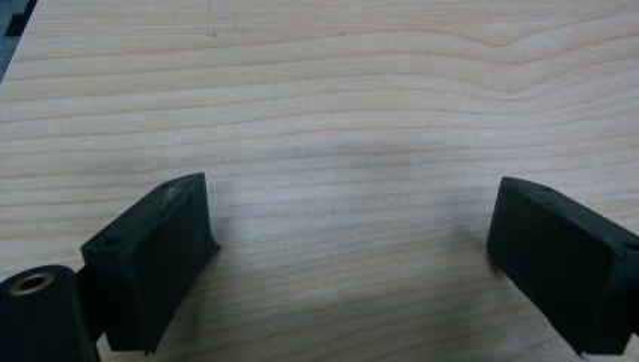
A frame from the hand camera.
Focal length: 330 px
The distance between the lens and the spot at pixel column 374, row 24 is 14.0 centimeters.
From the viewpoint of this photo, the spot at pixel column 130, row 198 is 10.4 centimeters away.
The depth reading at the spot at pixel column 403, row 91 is 12.4 centimeters.
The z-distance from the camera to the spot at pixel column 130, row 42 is 13.4 centimeters.
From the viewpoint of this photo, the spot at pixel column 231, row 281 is 9.3 centimeters away.
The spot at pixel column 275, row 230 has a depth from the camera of 9.9 centimeters.
